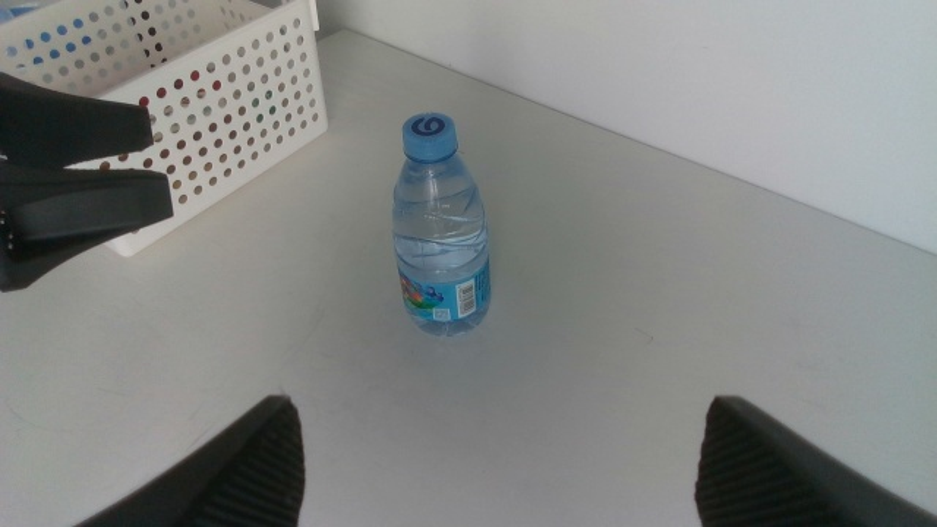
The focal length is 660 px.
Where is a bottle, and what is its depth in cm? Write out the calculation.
Pixel: (441, 227)
Opposite edges: (394, 227), (485, 220)
Span in the image = √((485 − 394)² + (227 − 220)²) = 91 px
True span ≈ 5.8 cm
Depth = focal length × true span ÷ span in the image = 660 × 5.8 ÷ 91 = 42.1 cm
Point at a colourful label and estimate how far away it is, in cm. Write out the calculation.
Pixel: (444, 302)
Opposite edges: (405, 299), (489, 289)
Span in the image = √((489 − 405)² + (299 − 289)²) = 85 px
True span ≈ 6.0 cm
Depth = focal length × true span ÷ span in the image = 660 × 6.0 ÷ 85 = 46.6 cm
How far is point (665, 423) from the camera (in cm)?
42.3
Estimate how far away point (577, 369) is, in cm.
45.6
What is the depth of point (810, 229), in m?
0.55
